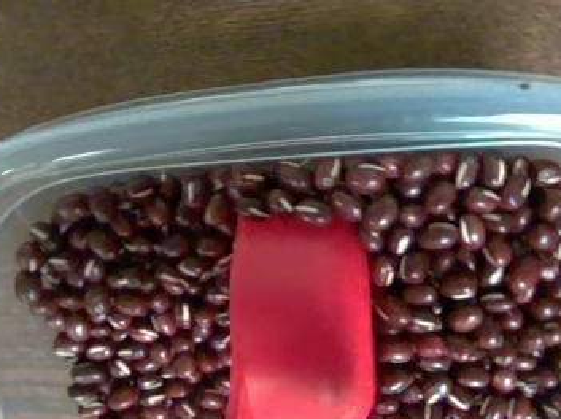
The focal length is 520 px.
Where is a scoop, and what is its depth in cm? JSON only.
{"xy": [301, 394], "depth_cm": 10.4}
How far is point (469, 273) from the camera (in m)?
0.109
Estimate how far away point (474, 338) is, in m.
0.113
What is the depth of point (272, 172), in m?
0.108
